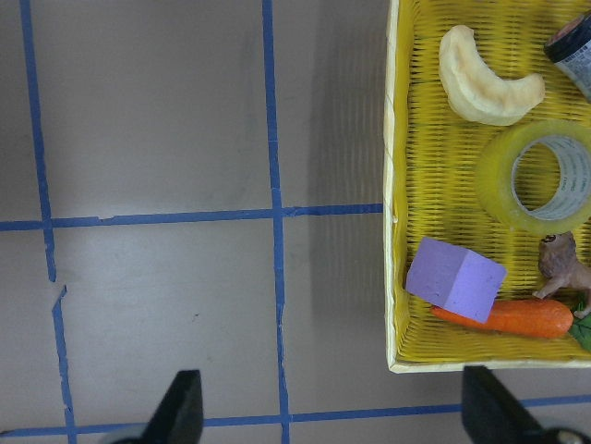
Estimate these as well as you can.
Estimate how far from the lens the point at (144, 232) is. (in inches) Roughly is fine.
Around 18in.
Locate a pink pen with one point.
I'd need a view that shows the pink pen, and this one doesn't.
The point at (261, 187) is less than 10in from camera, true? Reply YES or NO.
NO
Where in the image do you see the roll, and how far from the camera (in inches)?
(499, 180), 16in
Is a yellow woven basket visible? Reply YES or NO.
YES
